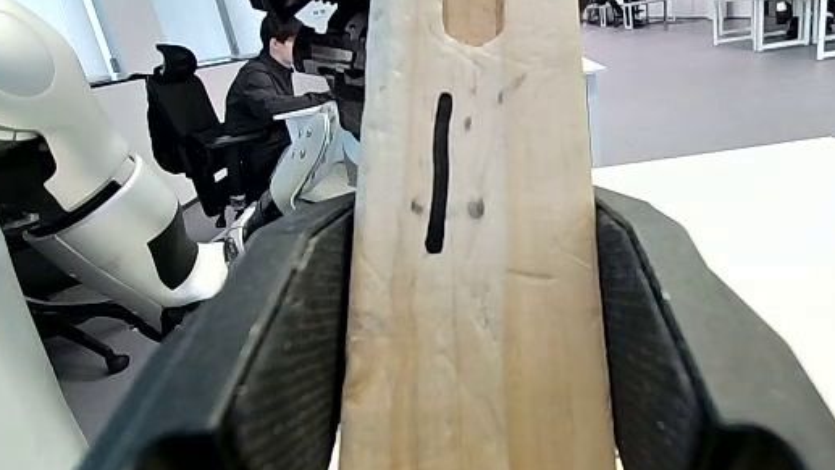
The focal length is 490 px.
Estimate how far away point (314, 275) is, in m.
0.067
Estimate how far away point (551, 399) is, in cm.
7.3
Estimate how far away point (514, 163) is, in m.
0.081
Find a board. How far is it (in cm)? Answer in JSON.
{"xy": [478, 423], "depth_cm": 7.3}
